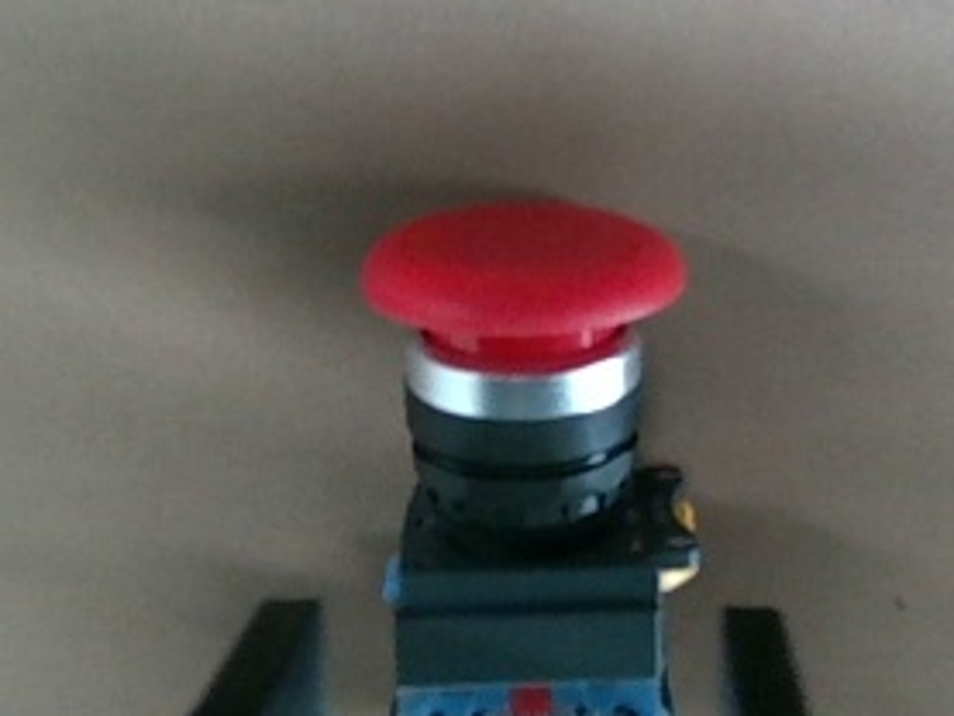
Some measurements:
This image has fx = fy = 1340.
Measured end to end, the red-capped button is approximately 3.8 cm.
